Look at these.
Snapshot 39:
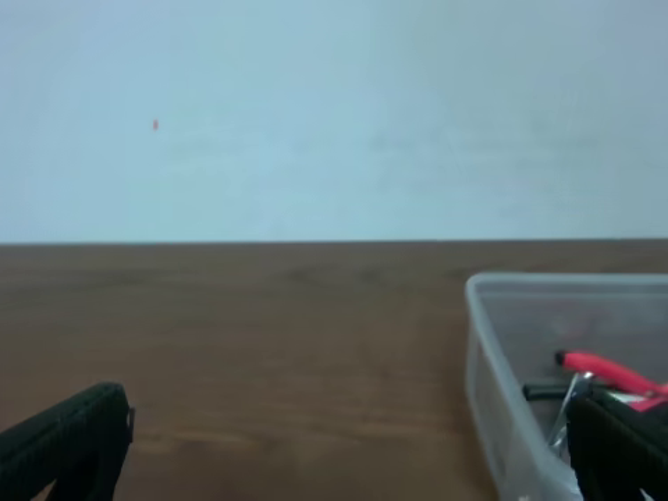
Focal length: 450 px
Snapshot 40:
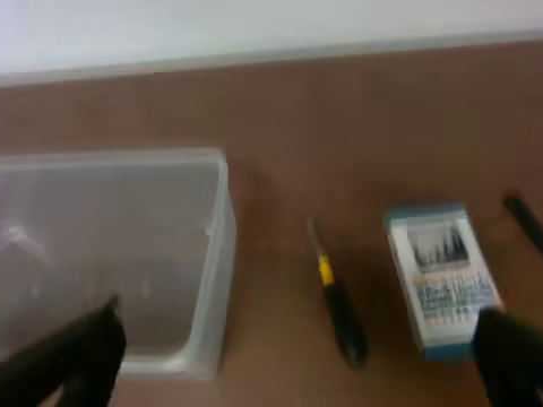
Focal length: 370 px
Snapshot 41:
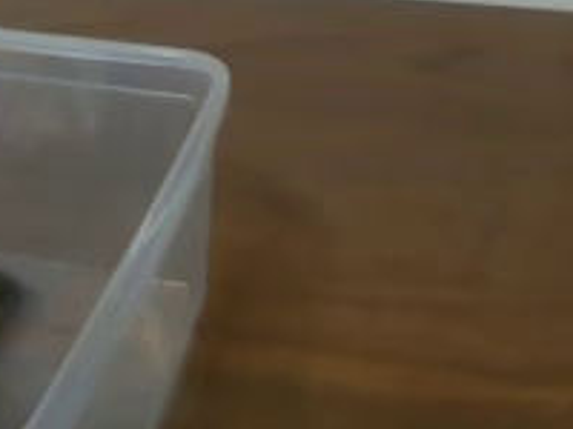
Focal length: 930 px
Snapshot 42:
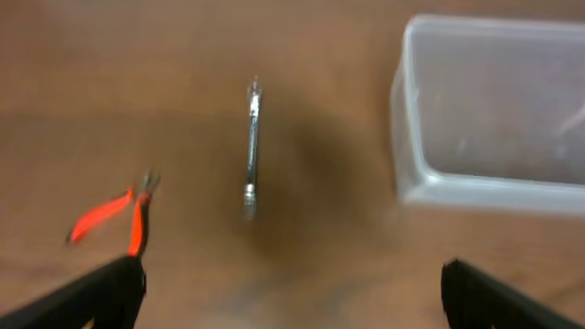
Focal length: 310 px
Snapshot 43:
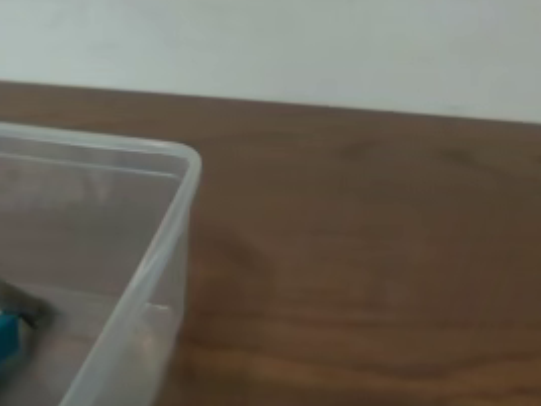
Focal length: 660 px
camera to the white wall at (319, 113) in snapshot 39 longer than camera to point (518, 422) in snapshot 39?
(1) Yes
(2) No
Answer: 1
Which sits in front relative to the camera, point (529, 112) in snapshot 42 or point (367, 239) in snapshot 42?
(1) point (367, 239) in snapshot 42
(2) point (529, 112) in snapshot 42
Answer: 1
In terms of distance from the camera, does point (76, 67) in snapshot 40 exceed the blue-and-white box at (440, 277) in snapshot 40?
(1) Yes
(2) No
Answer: 1
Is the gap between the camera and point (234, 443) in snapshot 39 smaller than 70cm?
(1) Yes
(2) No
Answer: 1
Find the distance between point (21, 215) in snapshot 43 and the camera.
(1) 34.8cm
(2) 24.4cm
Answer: 1
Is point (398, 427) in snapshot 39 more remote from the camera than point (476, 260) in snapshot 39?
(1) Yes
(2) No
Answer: 2
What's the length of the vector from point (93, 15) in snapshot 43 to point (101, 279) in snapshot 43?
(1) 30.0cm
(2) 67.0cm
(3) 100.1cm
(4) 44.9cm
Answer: 1
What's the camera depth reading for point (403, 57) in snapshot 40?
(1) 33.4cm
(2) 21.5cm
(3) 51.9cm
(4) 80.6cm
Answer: 3
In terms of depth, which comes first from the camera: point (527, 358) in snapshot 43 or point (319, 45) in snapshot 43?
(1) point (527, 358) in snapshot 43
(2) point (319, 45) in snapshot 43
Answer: 1
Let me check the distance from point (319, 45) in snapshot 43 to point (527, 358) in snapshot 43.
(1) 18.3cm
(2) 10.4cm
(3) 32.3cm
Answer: 3
